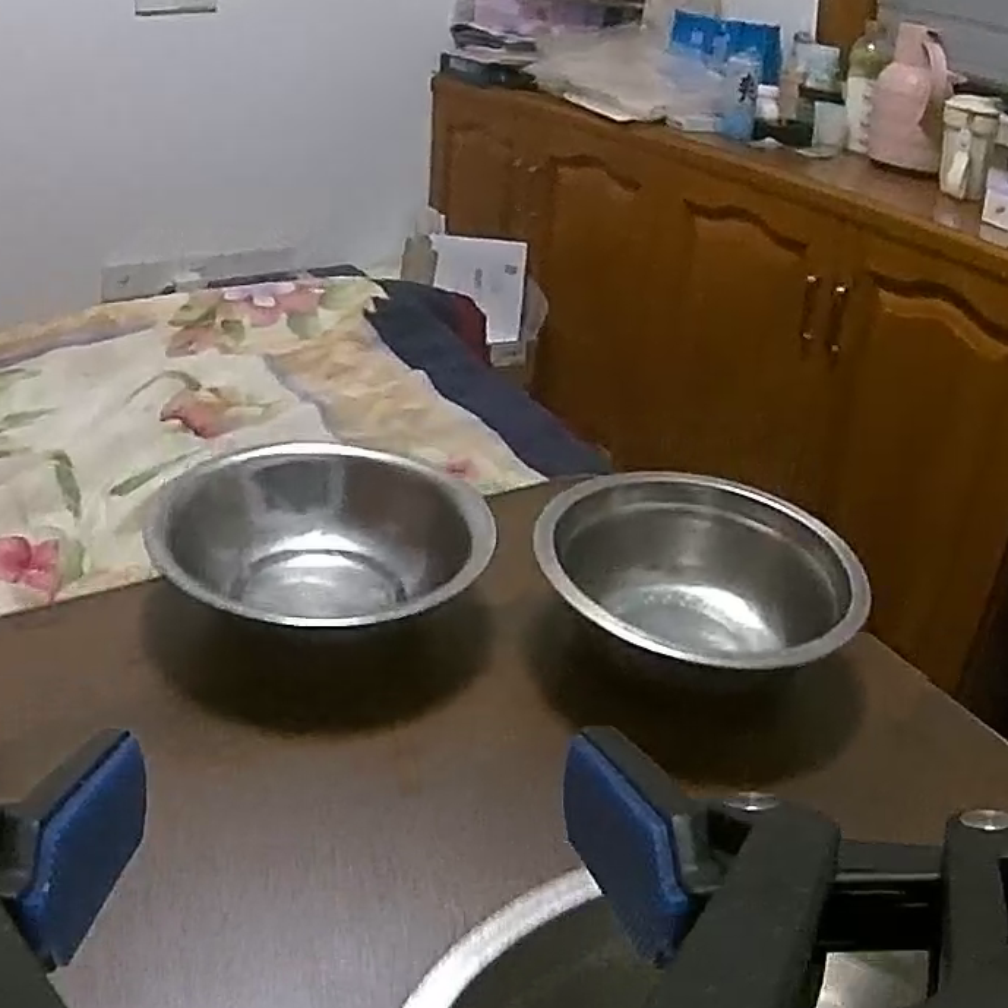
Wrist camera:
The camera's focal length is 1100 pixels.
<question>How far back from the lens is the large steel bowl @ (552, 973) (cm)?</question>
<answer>roughly 23.3 cm</answer>
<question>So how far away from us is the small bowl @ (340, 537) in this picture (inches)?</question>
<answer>roughly 18.1 in</answer>
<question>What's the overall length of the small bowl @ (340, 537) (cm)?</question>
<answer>roughly 13.2 cm</answer>
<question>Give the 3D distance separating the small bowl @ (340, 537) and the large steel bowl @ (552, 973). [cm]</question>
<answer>roughly 25.2 cm</answer>
